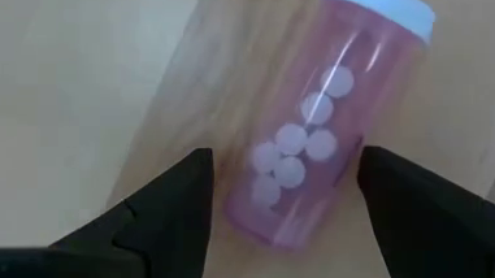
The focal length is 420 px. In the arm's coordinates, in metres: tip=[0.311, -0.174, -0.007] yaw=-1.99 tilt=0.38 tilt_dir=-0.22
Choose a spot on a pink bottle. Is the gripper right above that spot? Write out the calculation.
Pink bottle: pixel (370, 30)
Going straight down, the gripper lands at: (288, 167)
Error right in the picture ≈ 0.017 m
Error up in the picture ≈ 0.031 m
Picture right, in the arm's axes = (cos(yaw), sin(yaw)) = (cos(-1.99), sin(-1.99)) = (-0.407, -0.913)
Picture up, in the arm's axes = (-sin(yaw), cos(yaw)) = (0.913, -0.407)
Move = error right × picture right + error up × picture up = 0.017 × (-0.407, -0.913) + 0.031 × (0.913, -0.407) = (0.021, -0.028) m
New position = tip + move = (0.311, -0.174) + (0.021, -0.028) = (0.332, -0.202) m
Distance to move = √(0.021² + (-0.028)²) = 0.035 m
Lined up (within 0.02 m)? 0.035 ≥ 0.02, so no
